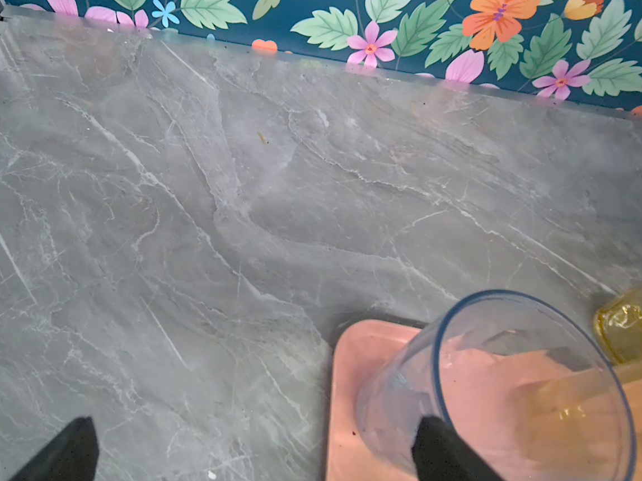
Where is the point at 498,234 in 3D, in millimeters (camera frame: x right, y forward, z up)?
(168, 400, 7)

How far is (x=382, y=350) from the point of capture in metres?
0.314

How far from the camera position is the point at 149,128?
0.354 m

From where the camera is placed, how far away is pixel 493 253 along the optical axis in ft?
1.271

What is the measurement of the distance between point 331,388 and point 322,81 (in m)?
0.315

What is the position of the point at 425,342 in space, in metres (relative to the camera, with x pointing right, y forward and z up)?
(0.045, 0.183, -0.043)

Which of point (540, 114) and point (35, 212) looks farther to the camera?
point (540, 114)

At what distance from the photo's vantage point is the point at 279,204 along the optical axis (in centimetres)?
35.3

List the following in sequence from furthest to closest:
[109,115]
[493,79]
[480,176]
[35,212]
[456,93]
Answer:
[493,79] → [456,93] → [480,176] → [109,115] → [35,212]

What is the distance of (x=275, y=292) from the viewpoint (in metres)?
0.315

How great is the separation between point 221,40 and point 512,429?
0.464m

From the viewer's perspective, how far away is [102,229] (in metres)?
0.299

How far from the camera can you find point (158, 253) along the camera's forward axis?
0.994 feet

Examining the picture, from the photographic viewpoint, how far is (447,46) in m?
0.478

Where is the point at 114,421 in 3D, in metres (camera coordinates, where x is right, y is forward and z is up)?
(-0.144, 0.245, -0.117)

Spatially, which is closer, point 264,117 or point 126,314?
point 126,314

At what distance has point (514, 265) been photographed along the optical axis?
38.7 centimetres

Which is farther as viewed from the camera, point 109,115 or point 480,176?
point 480,176

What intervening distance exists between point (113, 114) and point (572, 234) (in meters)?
0.476

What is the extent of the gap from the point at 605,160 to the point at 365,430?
415 millimetres

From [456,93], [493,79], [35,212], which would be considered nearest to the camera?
[35,212]

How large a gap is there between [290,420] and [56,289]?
203 mm

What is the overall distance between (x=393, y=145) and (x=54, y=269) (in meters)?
0.346
